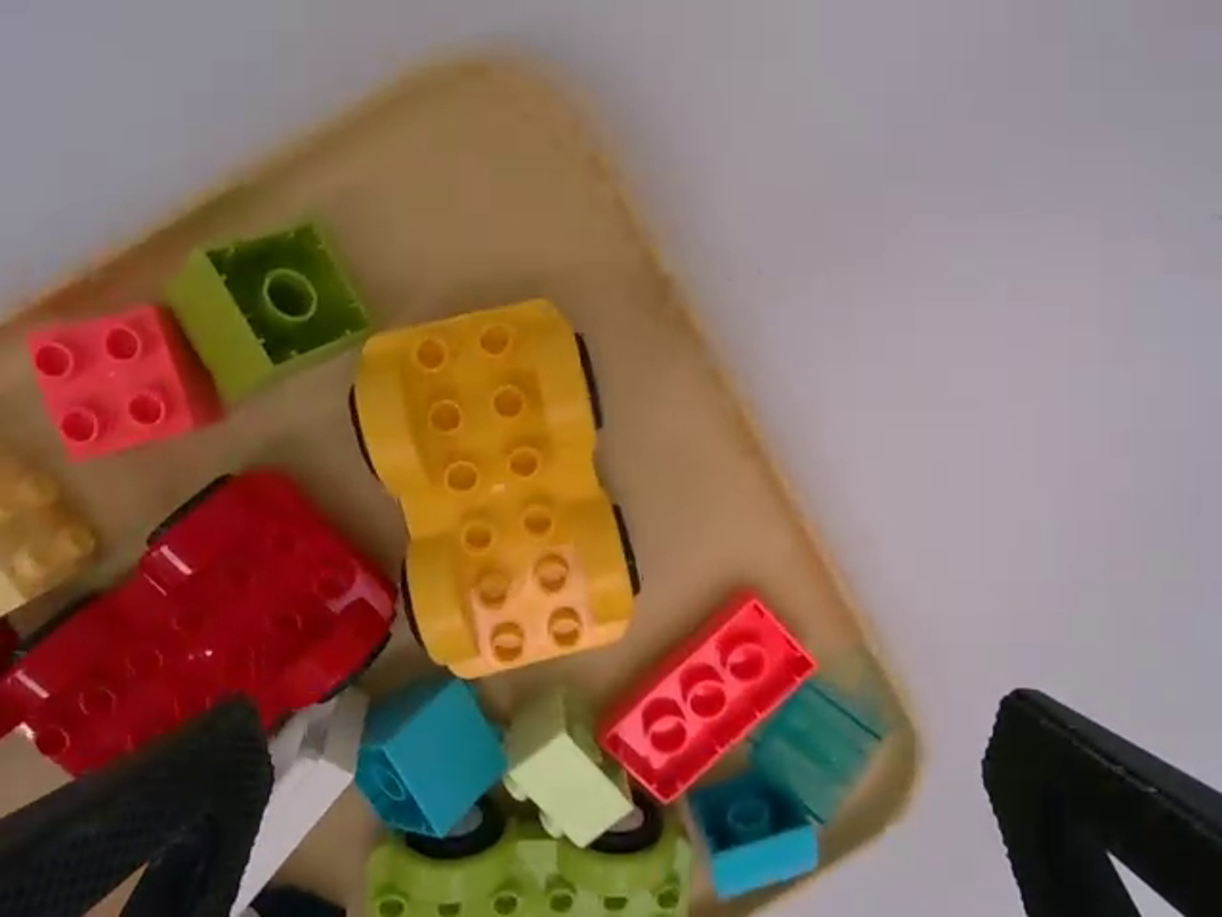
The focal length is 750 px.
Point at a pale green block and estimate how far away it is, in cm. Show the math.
Location: (568, 763)
Edges: (521, 712), (604, 829)
Apparent size = √((604 − 521)² + (829 − 712)²) = 143 px
Actual size ≈ 4.1 cm
Depth = focal length × actual size / apparent size = 750 × 4.1 / 143 = 21.5 cm
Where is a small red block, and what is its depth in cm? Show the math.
Location: (113, 394)
Edges: (106, 316), (142, 442)
Apparent size = √((142 − 106)² + (442 − 316)²) = 131 px
Actual size ≈ 3.2 cm
Depth = focal length × actual size / apparent size = 750 × 3.2 / 131 = 18.3 cm
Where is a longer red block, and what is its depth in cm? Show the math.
Location: (707, 698)
Edges: (626, 769), (784, 625)
Apparent size = √((784 − 626)² + (769 − 625)²) = 214 px
Actual size ≈ 6.4 cm
Depth = focal length × actual size / apparent size = 750 × 6.4 / 214 = 22.4 cm
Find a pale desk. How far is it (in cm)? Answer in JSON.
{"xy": [1014, 383], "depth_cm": 24.0}
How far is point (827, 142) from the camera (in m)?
0.220
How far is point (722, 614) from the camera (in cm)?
22.7
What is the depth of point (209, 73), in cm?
19.4
